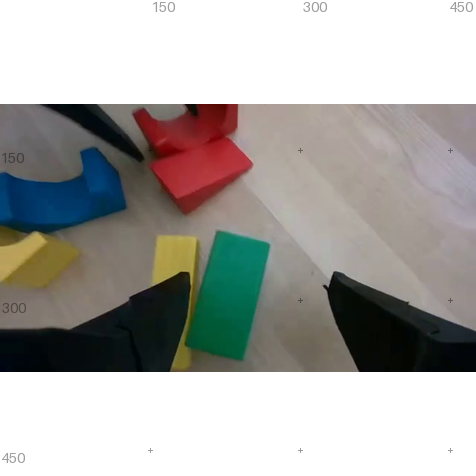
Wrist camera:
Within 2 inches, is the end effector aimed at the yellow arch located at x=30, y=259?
no
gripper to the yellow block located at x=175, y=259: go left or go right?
Left for the yellow block located at x=175, y=259.
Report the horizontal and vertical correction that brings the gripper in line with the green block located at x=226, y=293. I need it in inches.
Approximately 0.7 inches to the left and 0.5 inches down.
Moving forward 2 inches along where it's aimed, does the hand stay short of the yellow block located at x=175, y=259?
no
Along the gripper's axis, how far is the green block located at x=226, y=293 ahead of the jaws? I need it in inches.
About 0.3 inches, forward only.
